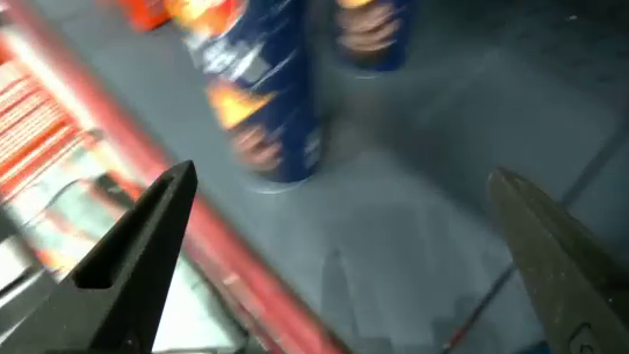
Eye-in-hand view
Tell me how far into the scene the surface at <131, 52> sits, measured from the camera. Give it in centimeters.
39.0
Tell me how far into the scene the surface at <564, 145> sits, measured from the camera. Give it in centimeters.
30.3
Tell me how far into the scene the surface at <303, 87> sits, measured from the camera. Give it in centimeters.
21.5
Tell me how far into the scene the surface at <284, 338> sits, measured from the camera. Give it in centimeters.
26.0
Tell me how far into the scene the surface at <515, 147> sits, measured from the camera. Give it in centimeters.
30.4
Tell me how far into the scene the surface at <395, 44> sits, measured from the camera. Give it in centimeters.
32.3
